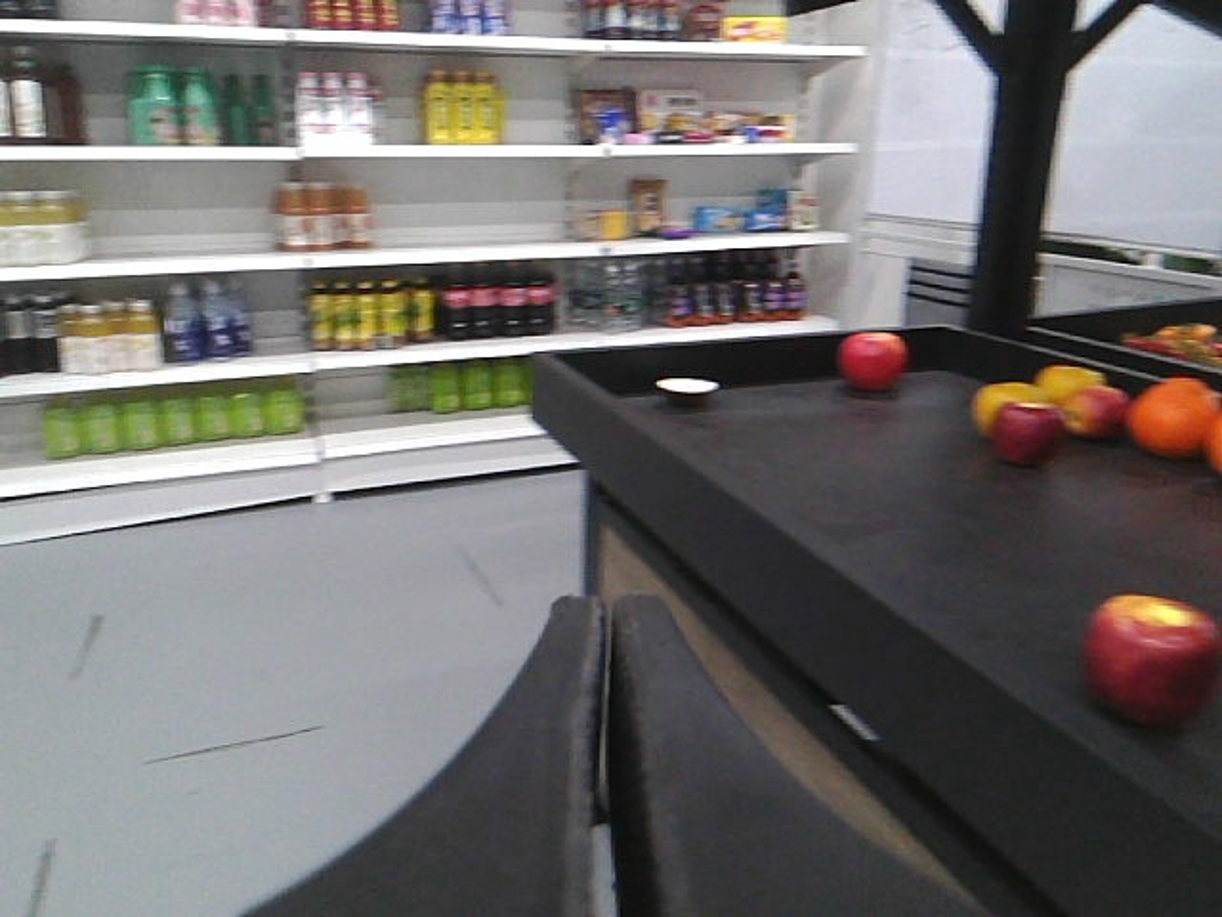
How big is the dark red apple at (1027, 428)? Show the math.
Physical size ≈ 7.3 cm
Edge pixels: (1027, 402), (1027, 465)
Size in pixels = 465 - 402 = 63 px
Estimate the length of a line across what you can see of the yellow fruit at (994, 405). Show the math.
Physical size ≈ 8.5 cm
Edge pixels: (973, 418), (1033, 384)
Size in pixels = √((1033 - 973)² + (418 - 384)²) = 69 px
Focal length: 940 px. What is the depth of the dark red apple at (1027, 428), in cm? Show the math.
Depth = focal length · physical size / size in pixels = 940 · 7.3 / 63 = 108.9 cm
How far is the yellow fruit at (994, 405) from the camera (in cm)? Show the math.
Depth = focal length · physical size / size in pixels = 940 · 8.5 / 69 = 115.8 cm
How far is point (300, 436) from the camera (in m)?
3.02
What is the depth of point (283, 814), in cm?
154.7
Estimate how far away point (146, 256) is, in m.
2.86
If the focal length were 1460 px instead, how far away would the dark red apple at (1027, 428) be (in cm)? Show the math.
Depth = focal length · physical size / size in pixels = 1460 · 7.3 / 63 = 169.2 cm
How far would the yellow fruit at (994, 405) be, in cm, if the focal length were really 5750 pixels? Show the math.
Depth = focal length · physical size / size in pixels = 5750 · 8.5 / 69 = 708.3 cm
